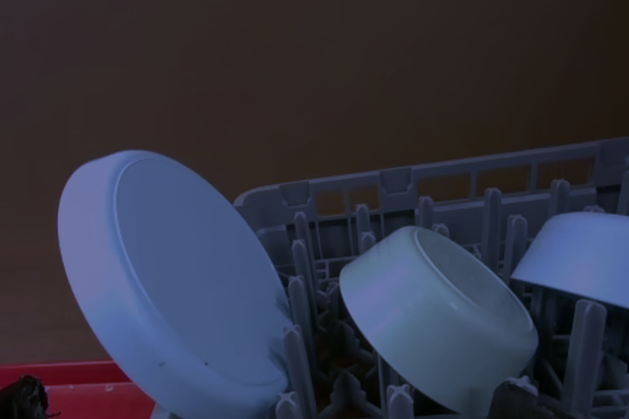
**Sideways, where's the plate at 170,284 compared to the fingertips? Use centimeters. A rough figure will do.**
Left: 5 cm.

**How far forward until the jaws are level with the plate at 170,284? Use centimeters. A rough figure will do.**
About 13 cm.

